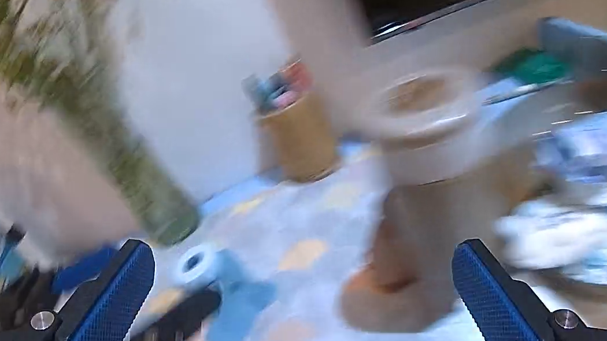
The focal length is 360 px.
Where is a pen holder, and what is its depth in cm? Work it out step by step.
Pixel: (301, 130)
Opposite edges: (276, 153), (330, 127)
Apparent size = √((330 - 276)² + (153 - 127)²) = 60 px
Real size ≈ 8.4 cm
Depth = focal length · real size / apparent size = 360 · 8.4 / 60 = 50.4 cm
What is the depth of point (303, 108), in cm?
45.8
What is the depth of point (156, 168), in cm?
51.4
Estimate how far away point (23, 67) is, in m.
0.363
